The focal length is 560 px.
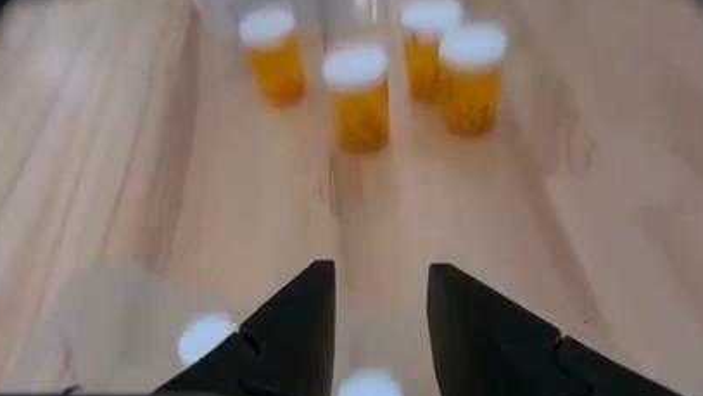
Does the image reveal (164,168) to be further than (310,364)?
Yes

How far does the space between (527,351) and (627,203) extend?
329 millimetres

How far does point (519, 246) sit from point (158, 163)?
0.920 feet

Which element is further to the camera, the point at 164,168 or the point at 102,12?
the point at 102,12

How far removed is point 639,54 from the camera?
0.459 metres

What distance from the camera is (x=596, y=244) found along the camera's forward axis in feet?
1.123

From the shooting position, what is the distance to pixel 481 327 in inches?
3.06

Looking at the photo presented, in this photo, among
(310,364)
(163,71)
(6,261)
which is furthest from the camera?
(163,71)

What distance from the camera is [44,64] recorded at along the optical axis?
0.569 meters

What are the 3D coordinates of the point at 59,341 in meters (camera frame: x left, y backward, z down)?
(0.180, -0.338, 0.088)

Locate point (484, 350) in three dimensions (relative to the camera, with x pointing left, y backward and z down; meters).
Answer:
(-0.018, -0.076, 0.021)

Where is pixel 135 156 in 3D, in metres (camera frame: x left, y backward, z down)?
(0.176, -0.450, -0.034)

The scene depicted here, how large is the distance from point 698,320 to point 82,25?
63.9cm

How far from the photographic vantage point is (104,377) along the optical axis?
0.318m

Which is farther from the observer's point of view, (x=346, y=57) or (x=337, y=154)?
(x=337, y=154)

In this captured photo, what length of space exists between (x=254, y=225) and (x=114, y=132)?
0.593ft

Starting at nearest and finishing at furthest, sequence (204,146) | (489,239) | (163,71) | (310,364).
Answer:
(310,364) → (489,239) → (204,146) → (163,71)

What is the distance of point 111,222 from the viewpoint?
403mm

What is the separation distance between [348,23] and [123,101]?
22.4 centimetres

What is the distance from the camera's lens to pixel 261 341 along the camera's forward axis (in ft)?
0.236

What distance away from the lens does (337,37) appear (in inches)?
21.05

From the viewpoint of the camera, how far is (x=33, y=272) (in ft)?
1.243

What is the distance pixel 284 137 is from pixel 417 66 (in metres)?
0.117
